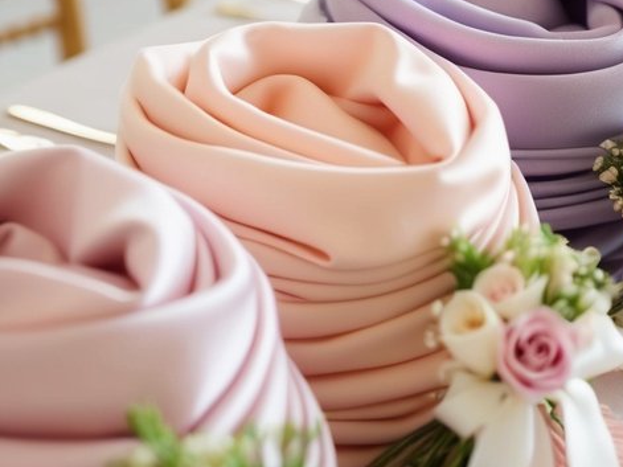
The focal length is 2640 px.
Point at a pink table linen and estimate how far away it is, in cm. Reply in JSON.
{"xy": [335, 195], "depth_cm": 123.2}
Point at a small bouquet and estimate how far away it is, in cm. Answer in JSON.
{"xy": [519, 425], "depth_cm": 120.8}
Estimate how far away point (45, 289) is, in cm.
114.4
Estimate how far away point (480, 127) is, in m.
1.29
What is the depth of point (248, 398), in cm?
113.6
